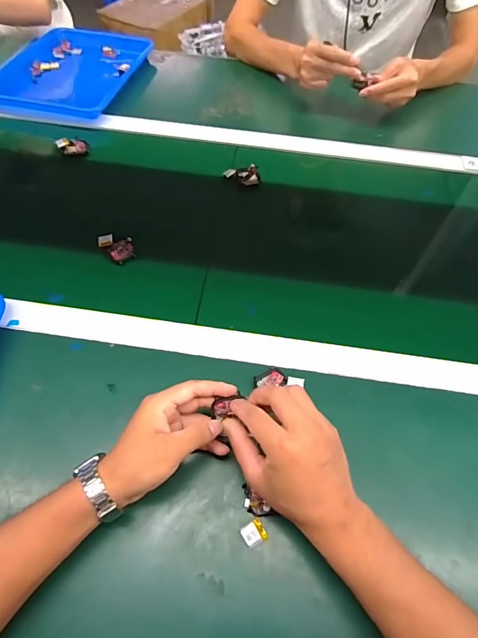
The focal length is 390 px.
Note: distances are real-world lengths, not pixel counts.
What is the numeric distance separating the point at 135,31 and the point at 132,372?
81.70 inches

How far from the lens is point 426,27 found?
912 millimetres

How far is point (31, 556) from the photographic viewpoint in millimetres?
307

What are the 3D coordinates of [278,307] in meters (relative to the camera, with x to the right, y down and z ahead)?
(0.066, -0.018, 0.646)

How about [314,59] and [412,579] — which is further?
[314,59]

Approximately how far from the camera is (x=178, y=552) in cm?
35.9

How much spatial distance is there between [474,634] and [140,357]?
391mm

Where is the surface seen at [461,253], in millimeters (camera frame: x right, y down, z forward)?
(439, -129, 764)

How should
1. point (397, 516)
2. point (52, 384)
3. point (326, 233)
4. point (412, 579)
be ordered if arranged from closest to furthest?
1. point (412, 579)
2. point (397, 516)
3. point (52, 384)
4. point (326, 233)

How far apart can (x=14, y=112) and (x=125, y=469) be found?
0.749 metres

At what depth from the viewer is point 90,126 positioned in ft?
2.359

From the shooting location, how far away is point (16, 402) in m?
0.421

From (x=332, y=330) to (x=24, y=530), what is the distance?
478 mm

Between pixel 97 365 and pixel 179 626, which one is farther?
pixel 97 365

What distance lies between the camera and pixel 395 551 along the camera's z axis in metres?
0.309

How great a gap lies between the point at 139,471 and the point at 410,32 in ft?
3.409

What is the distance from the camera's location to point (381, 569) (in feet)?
0.972

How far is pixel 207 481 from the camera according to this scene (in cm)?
39.6

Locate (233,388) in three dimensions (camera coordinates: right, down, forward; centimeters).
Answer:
(-0.6, 7.0, 38.7)

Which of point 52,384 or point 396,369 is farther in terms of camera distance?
point 396,369

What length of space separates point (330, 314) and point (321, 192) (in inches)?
24.42

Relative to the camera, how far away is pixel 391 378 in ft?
1.527

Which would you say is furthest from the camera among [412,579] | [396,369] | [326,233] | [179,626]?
[326,233]
